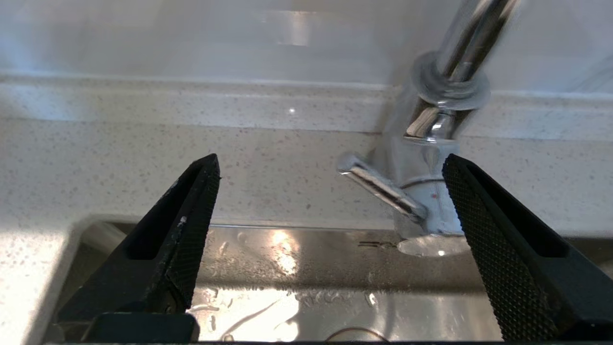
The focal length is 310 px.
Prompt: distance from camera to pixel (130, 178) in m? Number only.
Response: 0.279

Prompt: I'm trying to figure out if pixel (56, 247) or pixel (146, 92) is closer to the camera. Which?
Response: pixel (56, 247)

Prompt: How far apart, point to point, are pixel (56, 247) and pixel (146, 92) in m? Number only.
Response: 0.150

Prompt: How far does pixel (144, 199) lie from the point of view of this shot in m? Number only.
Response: 0.267

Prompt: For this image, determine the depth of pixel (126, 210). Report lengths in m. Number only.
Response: 0.258

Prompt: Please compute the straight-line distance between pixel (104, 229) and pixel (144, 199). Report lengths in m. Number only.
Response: 0.038

